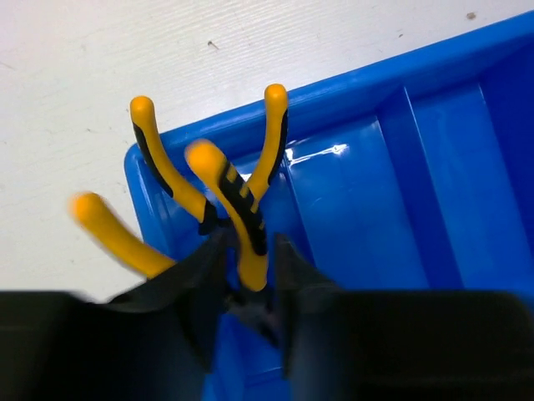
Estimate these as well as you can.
Give the straight-line distance between the pliers at column 238, row 200 and the tool tip. (Unit: cm) Roughly is fine. Number only.
3

